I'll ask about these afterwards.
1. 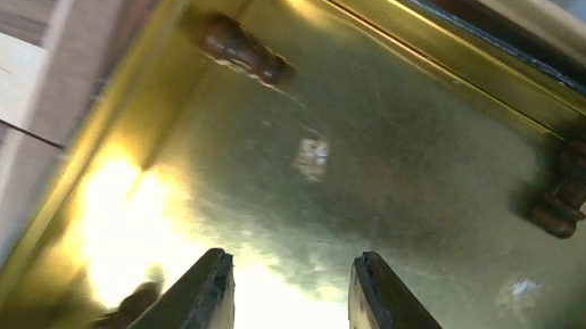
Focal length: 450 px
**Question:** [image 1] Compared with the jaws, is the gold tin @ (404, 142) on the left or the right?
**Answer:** right

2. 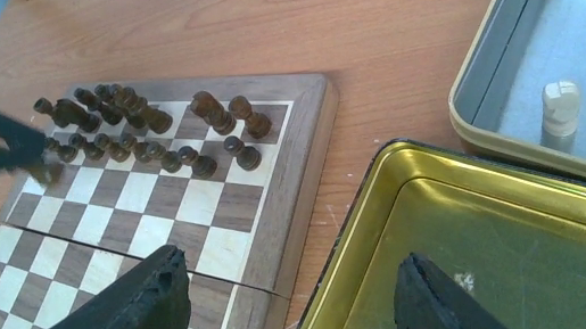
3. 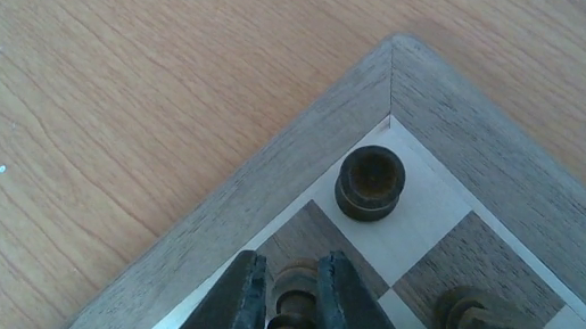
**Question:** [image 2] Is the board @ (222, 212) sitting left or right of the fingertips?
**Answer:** left

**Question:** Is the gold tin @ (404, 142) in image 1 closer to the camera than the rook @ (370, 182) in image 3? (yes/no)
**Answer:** no

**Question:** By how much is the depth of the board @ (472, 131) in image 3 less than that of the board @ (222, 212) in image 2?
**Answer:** 159 millimetres

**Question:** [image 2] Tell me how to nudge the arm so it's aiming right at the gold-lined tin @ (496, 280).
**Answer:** 99 millimetres right, then 98 millimetres down

